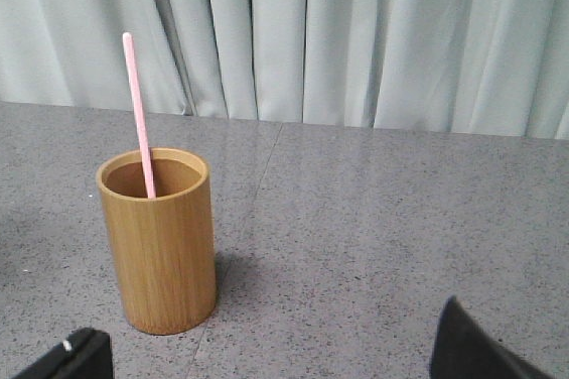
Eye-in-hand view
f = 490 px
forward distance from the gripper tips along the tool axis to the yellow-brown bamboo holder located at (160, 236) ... 225 millimetres
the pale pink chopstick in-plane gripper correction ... 97 millimetres to the left, 61 millimetres up
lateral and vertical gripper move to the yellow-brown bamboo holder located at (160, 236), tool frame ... 74 millimetres to the left, 59 millimetres down
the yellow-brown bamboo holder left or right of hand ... left
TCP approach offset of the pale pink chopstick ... 273 millimetres
